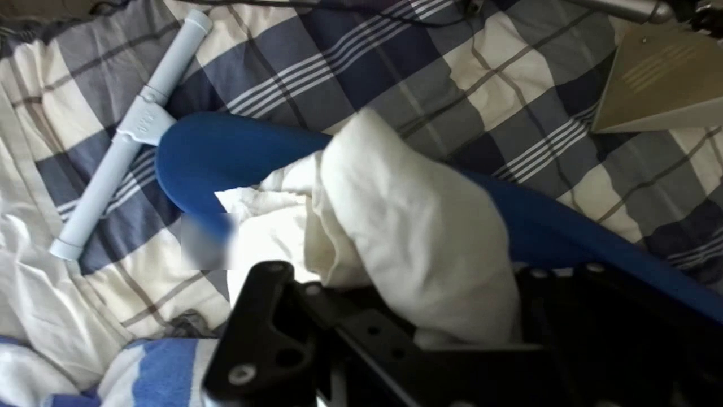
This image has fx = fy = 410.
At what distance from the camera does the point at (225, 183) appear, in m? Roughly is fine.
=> 0.52 metres
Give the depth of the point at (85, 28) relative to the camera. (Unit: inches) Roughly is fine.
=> 21 inches
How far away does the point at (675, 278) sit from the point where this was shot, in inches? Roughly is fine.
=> 25 inches
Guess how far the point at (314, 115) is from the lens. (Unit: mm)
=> 581 millimetres
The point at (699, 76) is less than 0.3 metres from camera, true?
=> no
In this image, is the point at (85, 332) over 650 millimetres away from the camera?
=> no
